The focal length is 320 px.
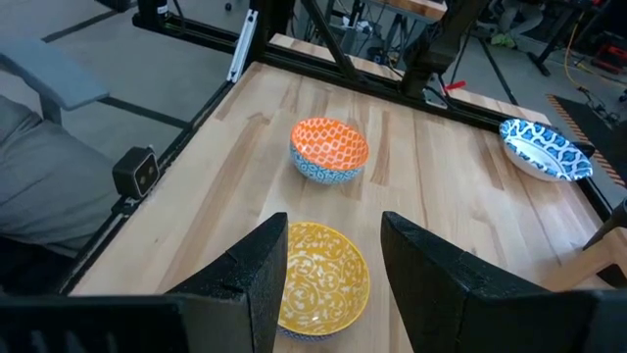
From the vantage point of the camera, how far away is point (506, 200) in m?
0.557

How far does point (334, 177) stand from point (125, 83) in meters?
2.063

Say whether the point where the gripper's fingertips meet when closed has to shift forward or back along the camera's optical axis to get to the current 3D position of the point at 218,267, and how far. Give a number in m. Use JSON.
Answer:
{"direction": "back", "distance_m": 0.041}

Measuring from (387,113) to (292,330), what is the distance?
20.56 inches

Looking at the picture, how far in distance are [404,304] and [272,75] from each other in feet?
2.204

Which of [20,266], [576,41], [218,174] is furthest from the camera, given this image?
[576,41]

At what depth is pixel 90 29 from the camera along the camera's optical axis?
2.375 m

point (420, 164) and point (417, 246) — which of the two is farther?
point (420, 164)

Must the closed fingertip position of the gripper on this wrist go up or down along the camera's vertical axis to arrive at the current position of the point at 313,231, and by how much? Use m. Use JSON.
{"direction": "down", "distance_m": 0.043}

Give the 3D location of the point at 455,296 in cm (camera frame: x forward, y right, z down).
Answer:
(6.2, 2.8, 2.4)

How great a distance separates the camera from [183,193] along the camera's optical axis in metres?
0.417

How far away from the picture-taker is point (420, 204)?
0.501m

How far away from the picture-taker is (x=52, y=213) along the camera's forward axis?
1.983 ft

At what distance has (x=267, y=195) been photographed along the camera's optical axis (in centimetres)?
44.7

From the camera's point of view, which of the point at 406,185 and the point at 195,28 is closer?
the point at 406,185

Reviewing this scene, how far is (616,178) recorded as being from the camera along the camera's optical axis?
241.0cm

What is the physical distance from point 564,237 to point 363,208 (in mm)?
348

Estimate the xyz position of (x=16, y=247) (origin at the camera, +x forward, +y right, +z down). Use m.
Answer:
(0.629, -0.591, 0.141)

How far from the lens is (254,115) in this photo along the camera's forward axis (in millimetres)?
575

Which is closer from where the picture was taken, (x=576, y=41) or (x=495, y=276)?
(x=495, y=276)

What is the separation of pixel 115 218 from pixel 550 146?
2.706 ft

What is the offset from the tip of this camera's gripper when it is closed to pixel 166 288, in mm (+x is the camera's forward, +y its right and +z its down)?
(218, -162, 97)

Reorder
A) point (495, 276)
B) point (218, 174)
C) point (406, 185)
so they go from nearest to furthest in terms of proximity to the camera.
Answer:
point (495, 276), point (218, 174), point (406, 185)

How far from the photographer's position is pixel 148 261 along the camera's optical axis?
34.3 cm

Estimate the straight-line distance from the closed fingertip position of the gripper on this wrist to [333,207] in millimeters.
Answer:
351

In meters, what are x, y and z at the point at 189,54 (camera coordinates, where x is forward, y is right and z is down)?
(2.442, -0.945, -0.949)

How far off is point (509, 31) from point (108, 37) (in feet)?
16.546
